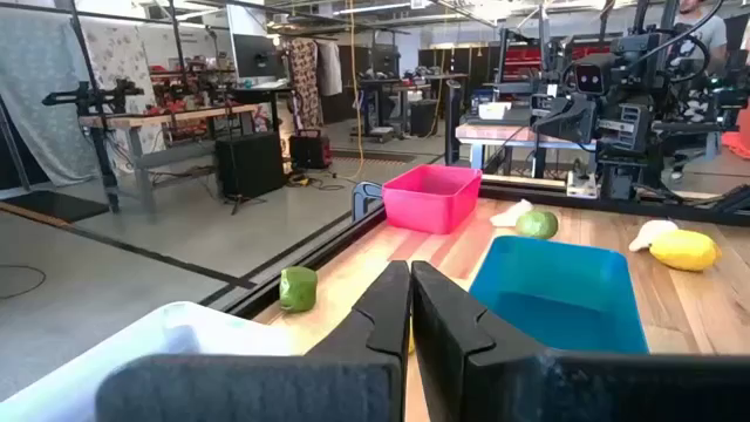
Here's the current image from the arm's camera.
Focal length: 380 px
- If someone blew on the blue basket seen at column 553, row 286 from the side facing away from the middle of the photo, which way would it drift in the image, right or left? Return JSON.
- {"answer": "left"}
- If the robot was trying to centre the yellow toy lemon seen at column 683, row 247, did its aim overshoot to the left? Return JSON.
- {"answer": "yes"}
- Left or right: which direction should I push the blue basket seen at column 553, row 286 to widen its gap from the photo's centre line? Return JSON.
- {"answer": "right"}
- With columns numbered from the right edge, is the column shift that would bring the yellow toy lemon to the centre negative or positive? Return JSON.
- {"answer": "positive"}
